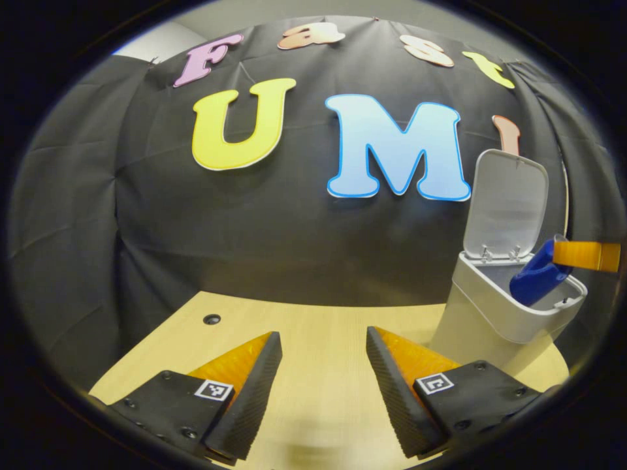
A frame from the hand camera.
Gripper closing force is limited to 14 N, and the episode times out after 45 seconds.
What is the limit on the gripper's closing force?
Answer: The gripper's closing force is limited to 14 N.
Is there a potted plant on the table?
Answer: No, there is no potted plant on the table.
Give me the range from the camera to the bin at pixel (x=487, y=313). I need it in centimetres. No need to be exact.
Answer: Its depth is about 17 cm.
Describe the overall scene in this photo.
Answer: A fisheye view shows two gripper fingers with small square markers over a pale wooden table. A light-coloured bin with its lid up stands on the right, with a blue object at its opening. Behind it hangs a dark cloth backdrop decorated with large colourful letters.
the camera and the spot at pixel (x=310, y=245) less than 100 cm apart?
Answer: Yep
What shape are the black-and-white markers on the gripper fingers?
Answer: The markers are square.
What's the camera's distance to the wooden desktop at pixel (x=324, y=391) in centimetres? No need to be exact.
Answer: Roughly 35 cm.
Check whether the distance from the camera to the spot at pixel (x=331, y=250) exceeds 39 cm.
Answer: Yep
